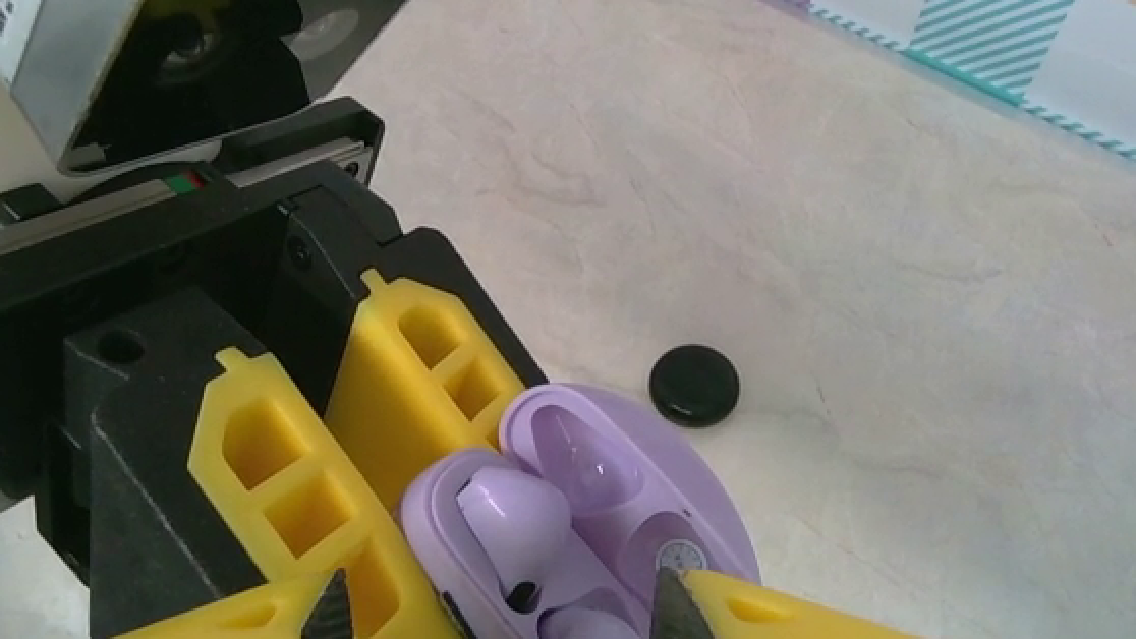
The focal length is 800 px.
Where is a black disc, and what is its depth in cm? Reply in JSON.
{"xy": [695, 383], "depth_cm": 44.1}
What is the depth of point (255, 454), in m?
0.108
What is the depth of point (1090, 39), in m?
0.501
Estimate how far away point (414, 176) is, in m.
0.586
